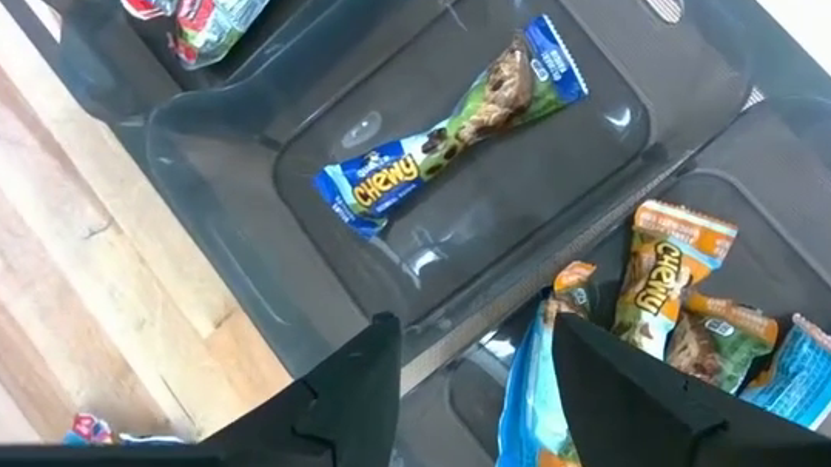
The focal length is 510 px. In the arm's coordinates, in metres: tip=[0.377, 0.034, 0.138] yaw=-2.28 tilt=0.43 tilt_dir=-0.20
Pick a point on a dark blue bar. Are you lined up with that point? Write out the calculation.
Dark blue bar: at (450, 127)
Spot straight below the gripper: (524, 295)
Error right in the image ≈ -0.030 m
Error up in the image ≈ 0.075 m
Image right, in the arm's axes = (cos(yaw), sin(yaw)) = (cos(-2.28), sin(-2.28)) = (-0.651, -0.759)
Image up, in the arm's axes = (-sin(yaw), cos(yaw)) = (0.759, -0.651)
Move = error right · image right + error up · image up = -0.030 · (-0.651, -0.759) + 0.075 · (0.759, -0.651) = (0.076, -0.026) m
Goal = tip + move = (0.377, 0.034) + (0.076, -0.026) = (0.453, 0.008) m
Distance to move = √(0.076² + (-0.026)²) = 0.080 m
Lined up (within 0.02 m)? 0.080 ≥ 0.02, so no
